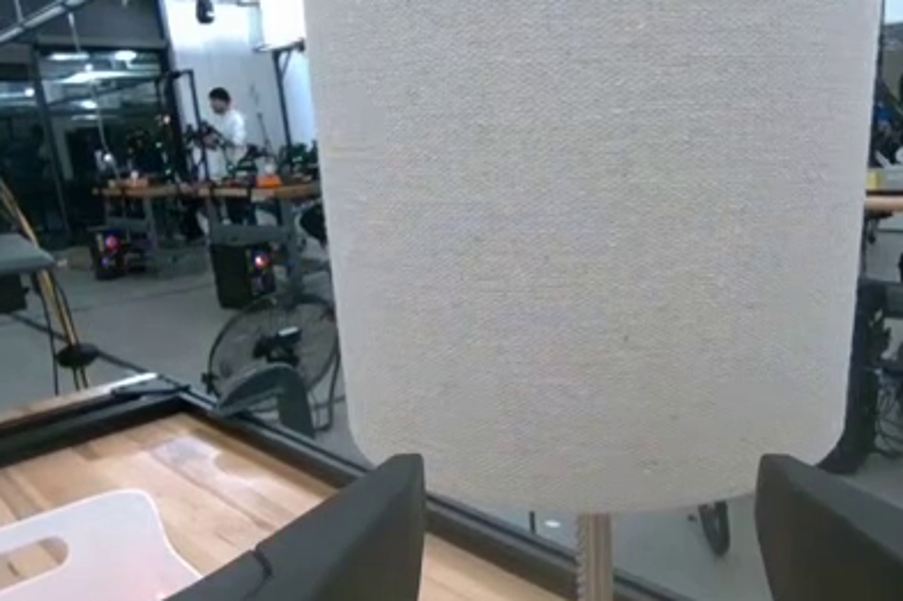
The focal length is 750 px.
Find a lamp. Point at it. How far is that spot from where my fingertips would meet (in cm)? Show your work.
Where the fingertips would meet: at (603, 485), depth ≈ 10.9 cm
Lamp: at (590, 97), depth ≈ 17.1 cm
Forward = object depth − fingertip depth = 17.1 − 10.9 = 6.2 cm
Right of the fingertips ≈ 0.3 cm
Down from the fingertips ≈ -7.8 cm
Straight-line distance = √(forward² + right² + down²) = √(6.2² + 0.3² + (-7.8)²) = 10.0 cm
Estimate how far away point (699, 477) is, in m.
0.192
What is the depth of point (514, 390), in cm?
19.2
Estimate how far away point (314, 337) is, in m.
2.882
